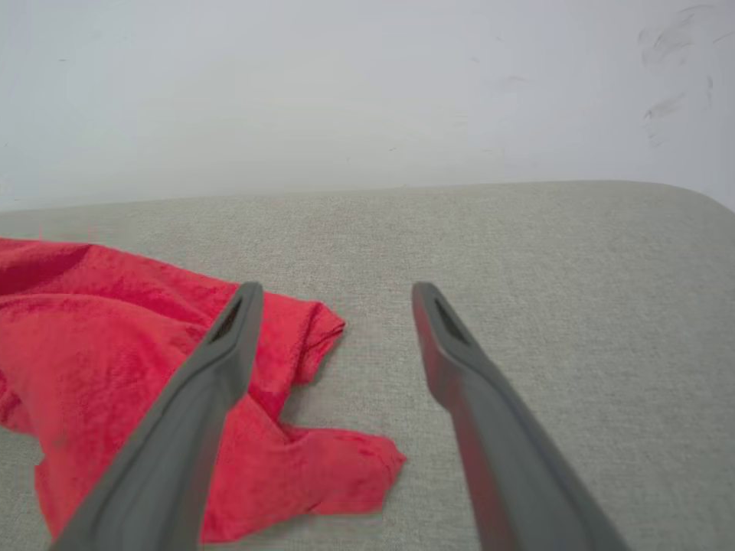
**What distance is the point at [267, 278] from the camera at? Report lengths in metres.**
0.304

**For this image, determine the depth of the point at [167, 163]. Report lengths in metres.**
0.595

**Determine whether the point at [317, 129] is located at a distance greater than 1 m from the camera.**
Nope

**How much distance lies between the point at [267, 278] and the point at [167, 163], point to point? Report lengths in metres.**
0.432

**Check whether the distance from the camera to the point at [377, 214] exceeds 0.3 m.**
Yep

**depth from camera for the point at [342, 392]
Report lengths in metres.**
0.226

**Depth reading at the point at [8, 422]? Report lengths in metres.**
0.188

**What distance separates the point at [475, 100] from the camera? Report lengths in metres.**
0.523

